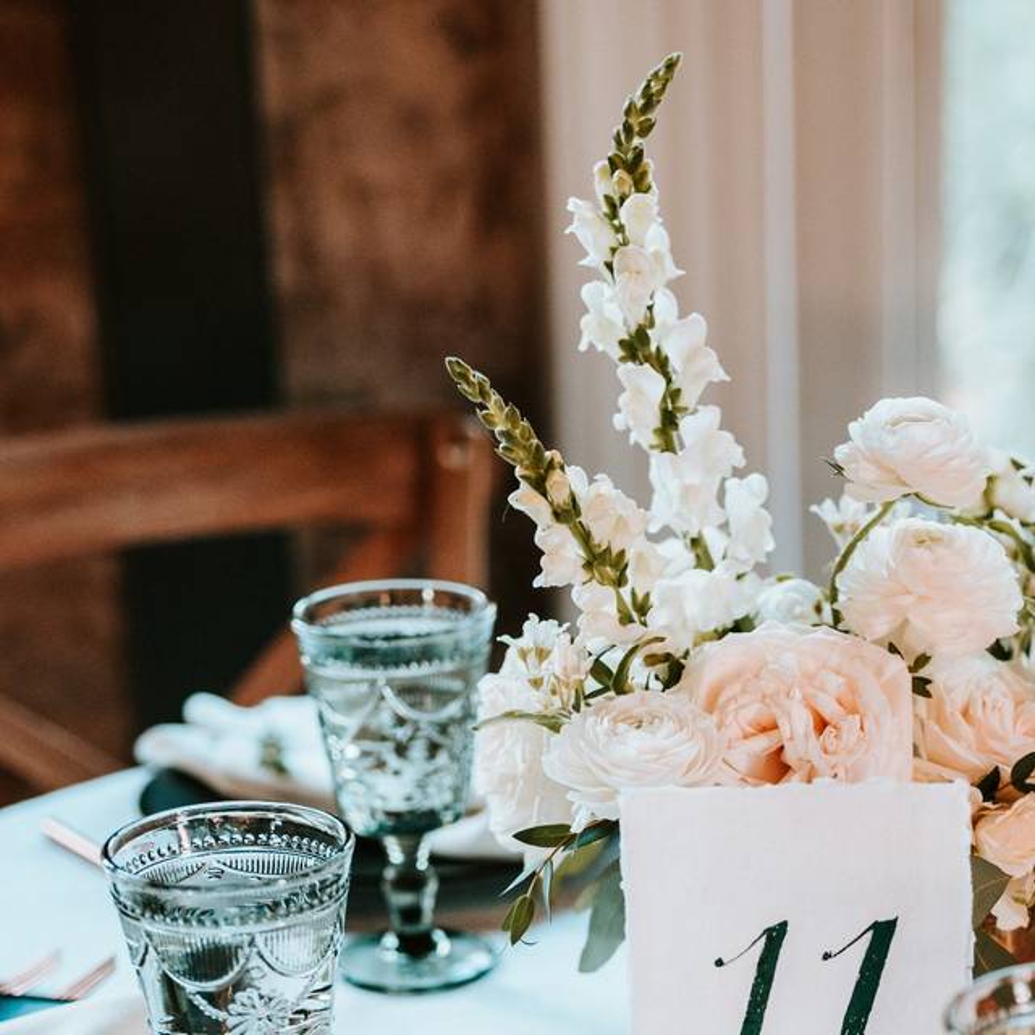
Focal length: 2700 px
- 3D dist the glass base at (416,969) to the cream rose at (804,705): 10.3 inches
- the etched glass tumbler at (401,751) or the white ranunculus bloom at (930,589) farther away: the etched glass tumbler
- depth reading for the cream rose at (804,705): 36.0 inches
